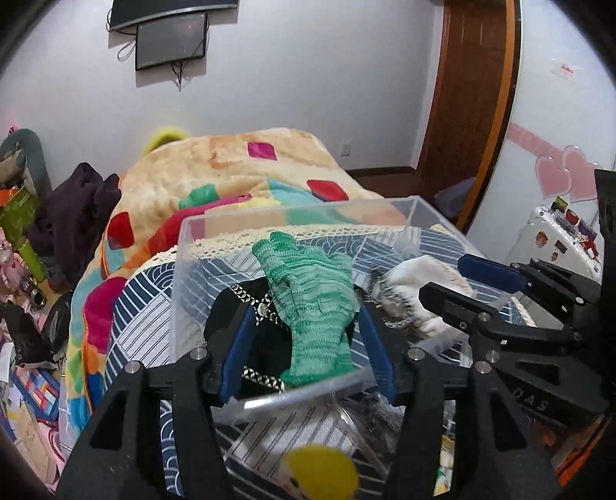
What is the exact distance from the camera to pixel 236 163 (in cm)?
57.1

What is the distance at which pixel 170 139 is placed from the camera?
1097mm

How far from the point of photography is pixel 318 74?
1248mm

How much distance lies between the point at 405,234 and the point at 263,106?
4.457ft

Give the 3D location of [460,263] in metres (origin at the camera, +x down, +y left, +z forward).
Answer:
(0.011, -0.117, 0.156)

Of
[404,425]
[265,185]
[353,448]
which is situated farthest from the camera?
[265,185]

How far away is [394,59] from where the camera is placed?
133.0cm

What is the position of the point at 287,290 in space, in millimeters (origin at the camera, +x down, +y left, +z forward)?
(27, 14, 152)

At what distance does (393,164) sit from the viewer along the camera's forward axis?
2084mm

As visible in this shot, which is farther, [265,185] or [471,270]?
[265,185]

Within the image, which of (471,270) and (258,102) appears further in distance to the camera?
(258,102)

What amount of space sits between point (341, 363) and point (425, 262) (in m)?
0.12

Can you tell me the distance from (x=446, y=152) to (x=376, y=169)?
680 millimetres

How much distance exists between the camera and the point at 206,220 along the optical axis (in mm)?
196

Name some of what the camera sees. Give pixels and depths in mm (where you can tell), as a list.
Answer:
- green knitted glove (314, 304): 145 mm
- clear plastic box (270, 217)
- colourful blanket (231, 173): 536 mm
- yellow-haired doll (320, 477)

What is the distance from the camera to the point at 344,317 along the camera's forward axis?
0.468ft

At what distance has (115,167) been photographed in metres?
1.01

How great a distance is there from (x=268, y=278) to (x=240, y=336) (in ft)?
0.23
